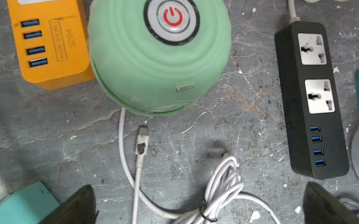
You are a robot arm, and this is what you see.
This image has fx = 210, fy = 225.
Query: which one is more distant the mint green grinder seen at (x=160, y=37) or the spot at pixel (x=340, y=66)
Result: spot at pixel (x=340, y=66)
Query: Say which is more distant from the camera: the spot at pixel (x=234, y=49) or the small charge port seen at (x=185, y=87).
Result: spot at pixel (x=234, y=49)
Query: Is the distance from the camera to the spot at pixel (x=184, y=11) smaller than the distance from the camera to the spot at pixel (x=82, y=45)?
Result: yep
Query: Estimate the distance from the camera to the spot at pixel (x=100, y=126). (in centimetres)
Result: 20.6
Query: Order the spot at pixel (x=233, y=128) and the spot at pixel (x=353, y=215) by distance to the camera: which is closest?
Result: spot at pixel (x=353, y=215)
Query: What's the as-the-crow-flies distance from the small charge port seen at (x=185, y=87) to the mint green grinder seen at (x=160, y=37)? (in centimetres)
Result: 2.7
